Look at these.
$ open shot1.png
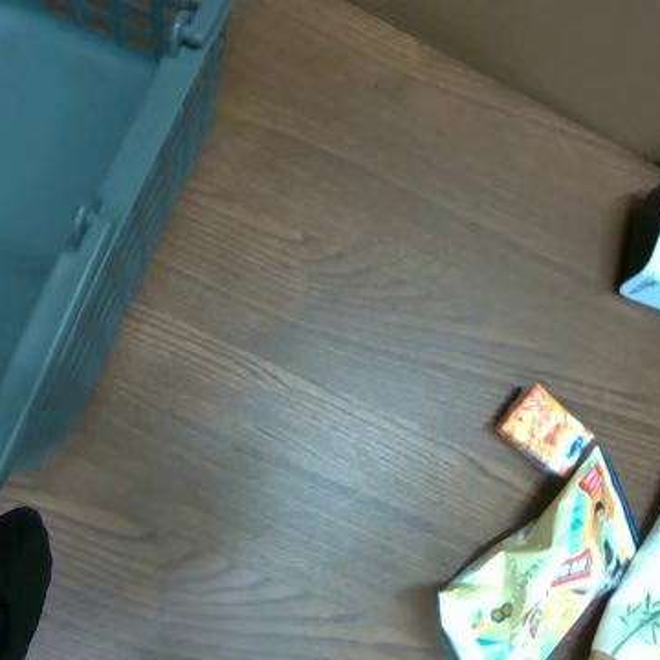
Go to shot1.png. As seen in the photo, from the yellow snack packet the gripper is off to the left.
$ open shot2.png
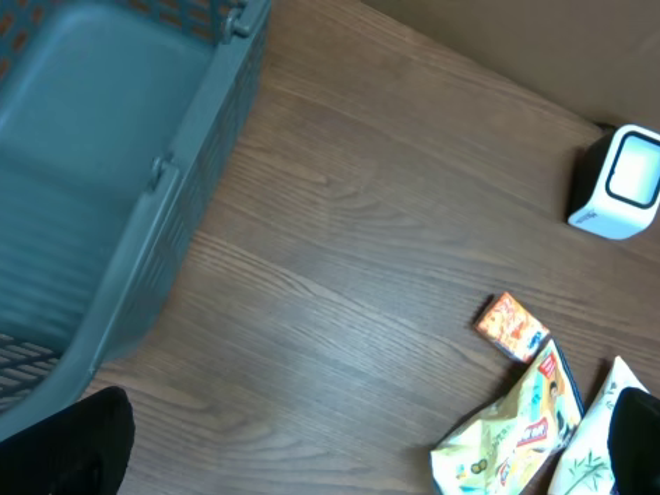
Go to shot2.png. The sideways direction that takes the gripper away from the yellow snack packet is left.
